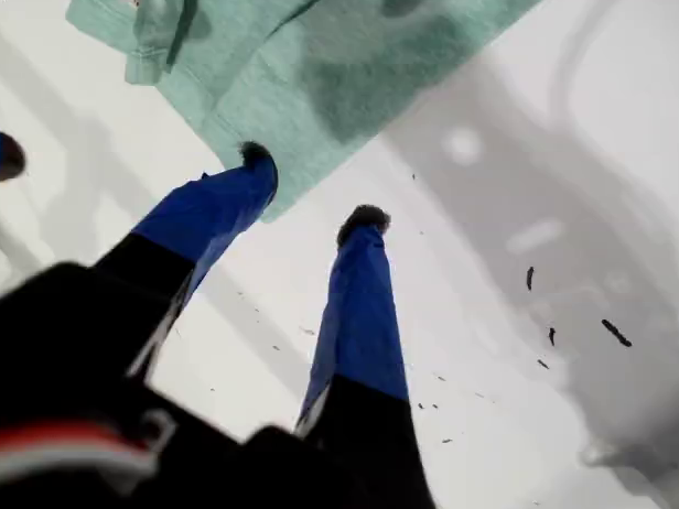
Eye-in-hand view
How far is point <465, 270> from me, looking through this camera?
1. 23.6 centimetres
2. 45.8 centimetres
1
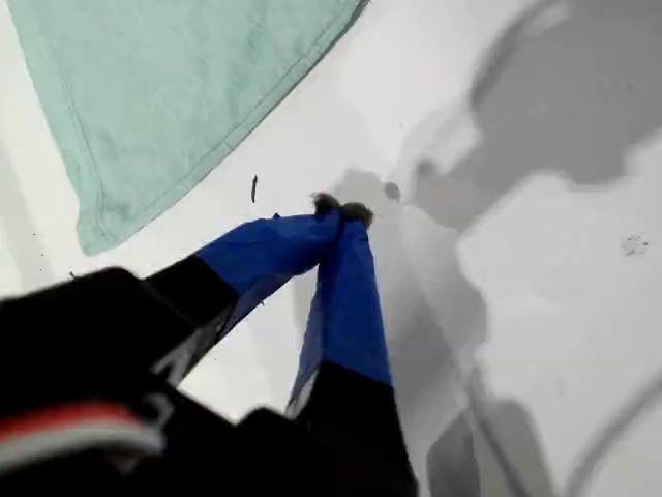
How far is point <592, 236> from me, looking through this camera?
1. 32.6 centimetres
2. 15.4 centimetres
2
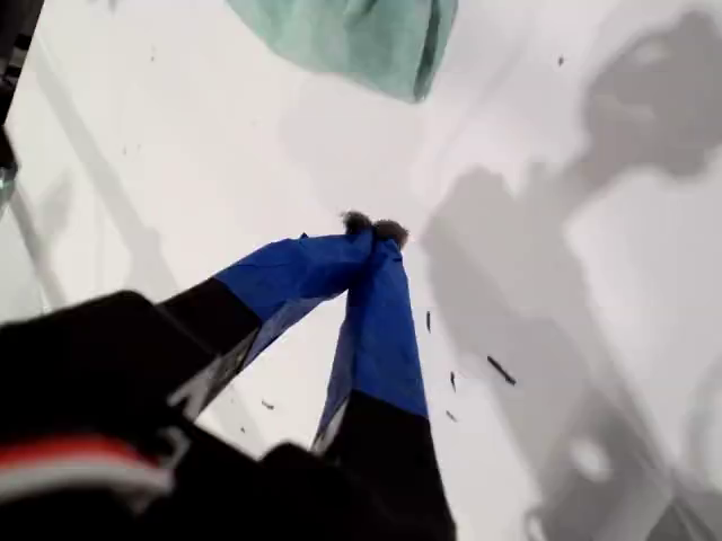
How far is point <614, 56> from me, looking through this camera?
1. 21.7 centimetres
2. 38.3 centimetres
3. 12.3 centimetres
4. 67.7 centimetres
1
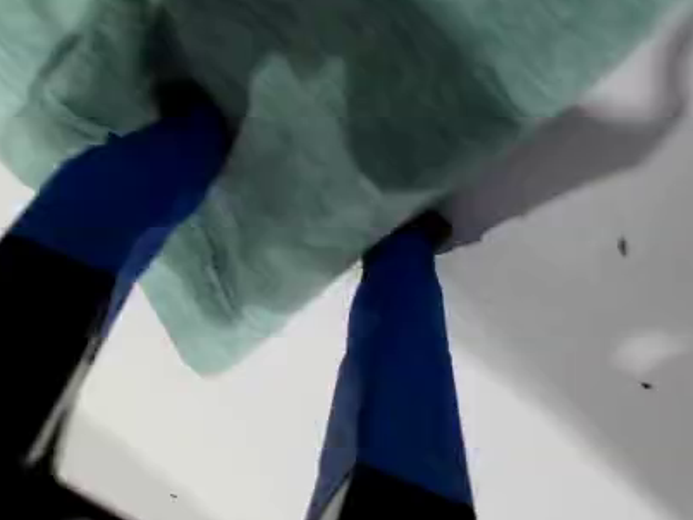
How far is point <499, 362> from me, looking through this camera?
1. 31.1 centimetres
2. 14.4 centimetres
2
